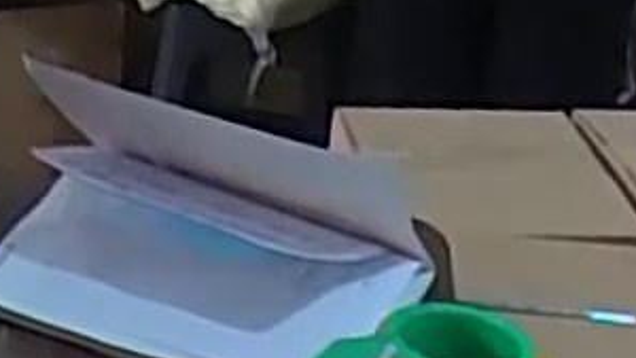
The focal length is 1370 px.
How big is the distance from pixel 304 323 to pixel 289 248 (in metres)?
0.044

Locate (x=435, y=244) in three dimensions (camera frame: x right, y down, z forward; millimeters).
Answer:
(80, 44, 936)

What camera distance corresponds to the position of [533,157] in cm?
120.1

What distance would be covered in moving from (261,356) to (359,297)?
0.080 m

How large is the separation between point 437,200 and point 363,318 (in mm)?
240

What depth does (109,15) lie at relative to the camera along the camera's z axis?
2259 mm

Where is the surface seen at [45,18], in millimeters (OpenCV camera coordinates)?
(-442, -261, 2217)

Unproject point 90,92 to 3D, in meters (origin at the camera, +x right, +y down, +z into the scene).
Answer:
(-0.136, -0.052, 0.820)

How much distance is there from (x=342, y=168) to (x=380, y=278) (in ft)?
0.335

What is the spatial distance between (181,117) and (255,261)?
95 millimetres

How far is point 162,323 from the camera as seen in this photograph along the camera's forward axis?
2.674ft

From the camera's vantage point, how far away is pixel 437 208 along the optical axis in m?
1.083

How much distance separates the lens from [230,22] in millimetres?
2017

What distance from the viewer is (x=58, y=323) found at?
2.680 feet

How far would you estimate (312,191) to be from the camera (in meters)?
0.820

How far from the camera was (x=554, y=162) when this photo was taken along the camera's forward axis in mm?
1207

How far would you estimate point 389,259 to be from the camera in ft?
2.829
